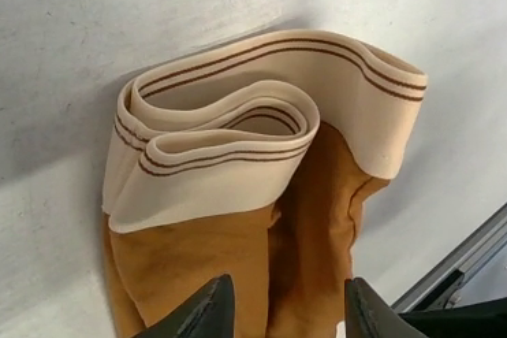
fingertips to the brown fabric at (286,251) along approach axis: 6 centimetres
